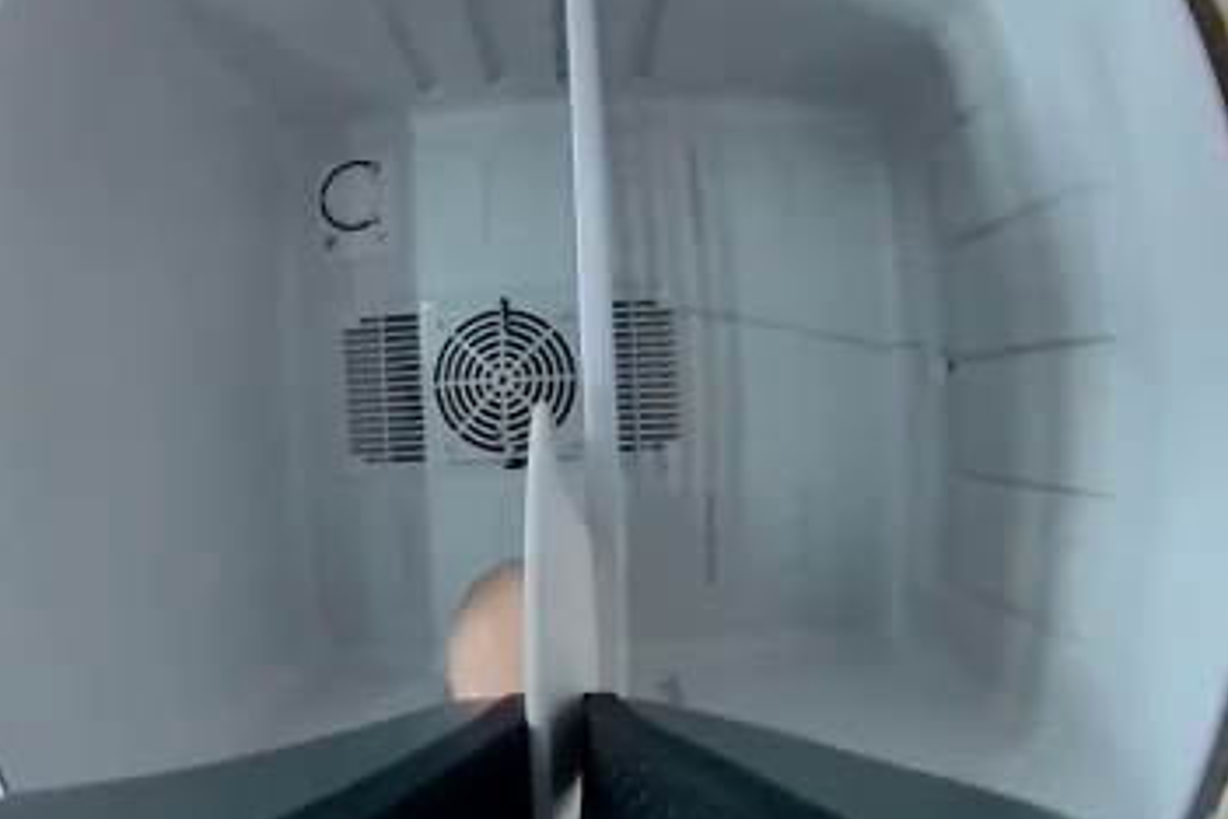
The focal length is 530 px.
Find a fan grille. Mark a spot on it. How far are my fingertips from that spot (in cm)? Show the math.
Where the fingertips would meet: pixel (525, 692), depth ≈ 10.7 cm
Fan grille: pixel (505, 362), depth ≈ 29.2 cm
Ahead = object depth - fingertip depth = 29.2 - 10.7 = 18.5 cm
Right of the fingertips ≈ -2.3 cm
Down from the fingertips ≈ -9.8 cm
Distance = √(ahead² + right² + down²) = √(18.5² + (-2.3)² + (-9.8)²) = 21.1 cm
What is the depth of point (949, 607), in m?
0.255
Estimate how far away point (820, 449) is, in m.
0.297
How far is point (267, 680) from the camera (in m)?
0.246
